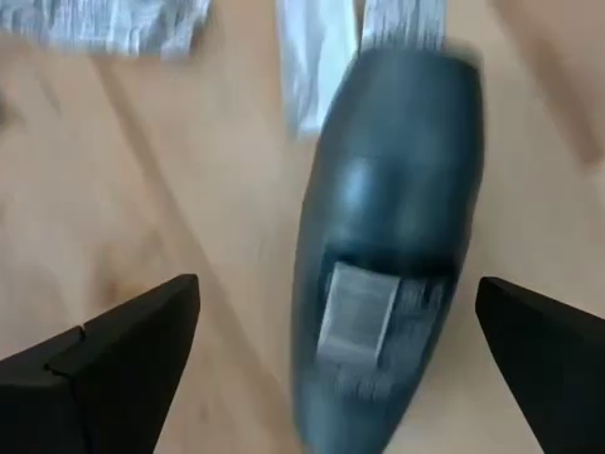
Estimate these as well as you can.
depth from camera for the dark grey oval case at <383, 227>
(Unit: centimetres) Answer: 9.7 cm.
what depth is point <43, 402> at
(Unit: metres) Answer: 0.052 m.
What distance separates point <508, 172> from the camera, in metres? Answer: 0.136 m.
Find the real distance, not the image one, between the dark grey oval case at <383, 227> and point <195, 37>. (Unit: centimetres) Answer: 9.6 cm.
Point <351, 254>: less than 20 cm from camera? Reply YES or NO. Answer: YES.
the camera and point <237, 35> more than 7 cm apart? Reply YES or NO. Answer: YES.
